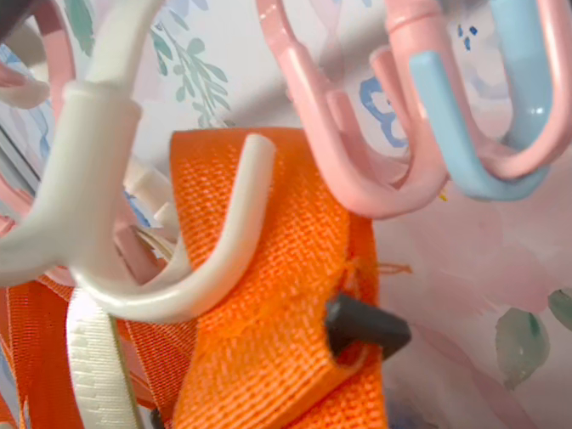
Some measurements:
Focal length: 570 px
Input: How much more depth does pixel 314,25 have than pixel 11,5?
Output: 20.8 centimetres.
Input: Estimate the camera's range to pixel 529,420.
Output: 44.5 centimetres.
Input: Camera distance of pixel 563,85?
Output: 8.7 centimetres.
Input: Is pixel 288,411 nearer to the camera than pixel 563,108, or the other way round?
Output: Pixel 563,108.
